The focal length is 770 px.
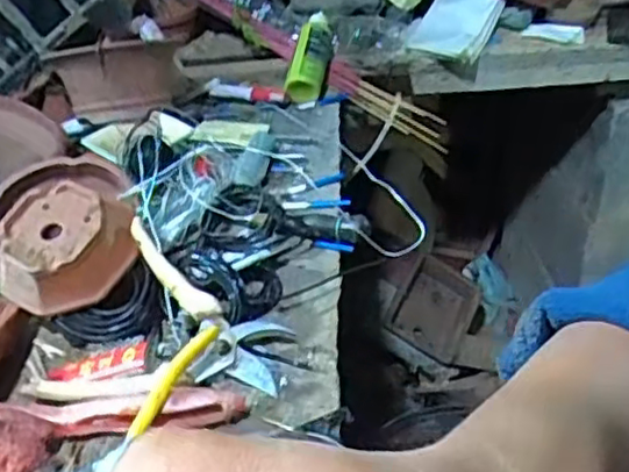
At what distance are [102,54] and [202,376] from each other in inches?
13.46

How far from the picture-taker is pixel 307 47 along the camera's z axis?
85.3 cm

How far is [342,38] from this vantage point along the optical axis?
2.860 feet

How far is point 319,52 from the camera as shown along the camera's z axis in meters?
0.848

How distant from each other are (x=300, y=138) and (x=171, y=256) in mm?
233

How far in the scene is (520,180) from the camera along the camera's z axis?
1.536 metres

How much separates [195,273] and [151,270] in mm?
33

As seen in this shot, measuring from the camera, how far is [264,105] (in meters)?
0.825

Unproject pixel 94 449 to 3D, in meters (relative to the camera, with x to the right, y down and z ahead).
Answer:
(-0.139, 0.135, 0.491)

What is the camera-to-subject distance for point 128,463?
0.152 meters

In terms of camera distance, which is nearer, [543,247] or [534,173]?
[543,247]

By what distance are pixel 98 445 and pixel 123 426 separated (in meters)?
0.023

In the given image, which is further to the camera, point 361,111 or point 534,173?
point 534,173

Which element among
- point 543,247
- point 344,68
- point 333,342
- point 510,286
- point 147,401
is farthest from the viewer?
point 510,286

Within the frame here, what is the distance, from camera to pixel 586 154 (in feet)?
3.543

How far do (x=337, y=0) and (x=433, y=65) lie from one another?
5.54 inches

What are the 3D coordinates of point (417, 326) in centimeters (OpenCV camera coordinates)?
(16.4, 14.3, 121.9)

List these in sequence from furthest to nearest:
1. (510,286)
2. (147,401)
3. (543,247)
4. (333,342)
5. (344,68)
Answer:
(510,286)
(543,247)
(344,68)
(333,342)
(147,401)

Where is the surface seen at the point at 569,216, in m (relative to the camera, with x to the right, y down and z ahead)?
(0.398, -0.030, 1.193)

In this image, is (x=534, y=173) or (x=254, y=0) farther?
(x=534, y=173)

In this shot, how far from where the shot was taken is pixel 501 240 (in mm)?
1626

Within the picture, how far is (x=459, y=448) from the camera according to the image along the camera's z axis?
0.183 m

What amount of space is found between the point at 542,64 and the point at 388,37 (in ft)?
0.699
